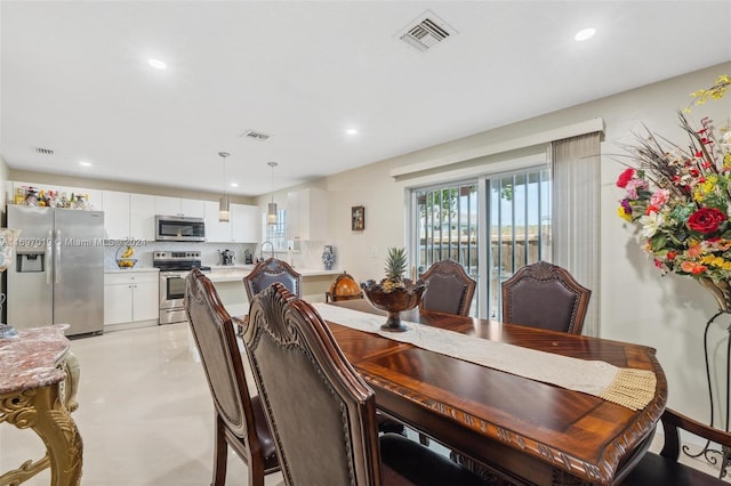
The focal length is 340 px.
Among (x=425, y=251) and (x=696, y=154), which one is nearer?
(x=696, y=154)

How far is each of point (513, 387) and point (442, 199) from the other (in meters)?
2.95

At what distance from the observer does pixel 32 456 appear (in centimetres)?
204

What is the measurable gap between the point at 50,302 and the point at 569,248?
236 inches

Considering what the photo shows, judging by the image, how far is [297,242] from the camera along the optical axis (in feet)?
19.1

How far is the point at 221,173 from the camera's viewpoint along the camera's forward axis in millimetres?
5008

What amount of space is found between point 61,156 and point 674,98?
19.8ft

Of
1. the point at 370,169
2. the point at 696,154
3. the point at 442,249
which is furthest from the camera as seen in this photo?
the point at 370,169

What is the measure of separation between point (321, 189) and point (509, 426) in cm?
467

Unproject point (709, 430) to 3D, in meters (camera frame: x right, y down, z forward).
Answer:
(1.12, 0.61, 1.10)

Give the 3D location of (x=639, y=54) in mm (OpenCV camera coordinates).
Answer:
(1611, -1113, 1977)

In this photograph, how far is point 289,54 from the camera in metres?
1.98

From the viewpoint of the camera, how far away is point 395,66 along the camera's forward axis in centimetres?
212

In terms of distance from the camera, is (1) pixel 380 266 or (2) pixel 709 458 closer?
(2) pixel 709 458

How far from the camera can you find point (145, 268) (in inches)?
215

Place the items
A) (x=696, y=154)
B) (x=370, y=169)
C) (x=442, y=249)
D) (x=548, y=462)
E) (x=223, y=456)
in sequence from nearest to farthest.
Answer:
(x=548, y=462), (x=223, y=456), (x=696, y=154), (x=442, y=249), (x=370, y=169)

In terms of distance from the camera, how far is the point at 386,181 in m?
4.26

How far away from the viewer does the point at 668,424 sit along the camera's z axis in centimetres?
121

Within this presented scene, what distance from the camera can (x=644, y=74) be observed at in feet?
7.23

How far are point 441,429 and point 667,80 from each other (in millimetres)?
2780

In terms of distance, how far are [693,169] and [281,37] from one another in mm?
2391

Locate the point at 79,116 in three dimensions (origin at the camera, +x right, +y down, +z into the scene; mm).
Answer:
(-2450, -1081, 2873)

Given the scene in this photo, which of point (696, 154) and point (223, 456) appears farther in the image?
point (696, 154)
